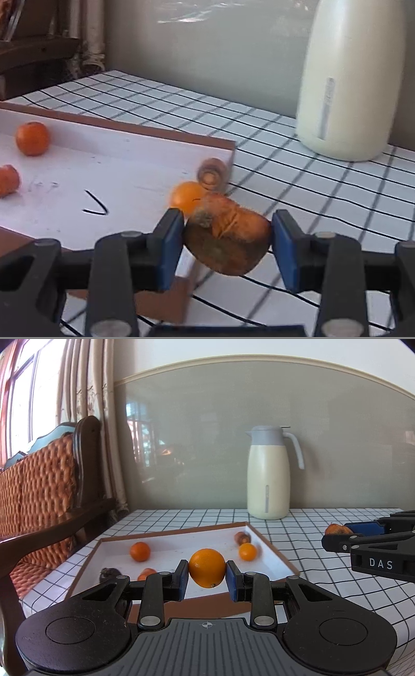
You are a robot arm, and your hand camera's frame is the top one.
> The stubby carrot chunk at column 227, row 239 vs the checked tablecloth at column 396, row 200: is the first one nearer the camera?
yes
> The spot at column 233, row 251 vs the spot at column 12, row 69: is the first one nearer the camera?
yes
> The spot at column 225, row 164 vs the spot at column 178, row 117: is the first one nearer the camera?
yes
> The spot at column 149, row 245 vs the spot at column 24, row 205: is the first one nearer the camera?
yes
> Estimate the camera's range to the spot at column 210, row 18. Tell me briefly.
Its depth is about 690 millimetres.
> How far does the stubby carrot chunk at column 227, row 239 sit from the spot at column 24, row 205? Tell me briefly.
Straight line: 295 millimetres.
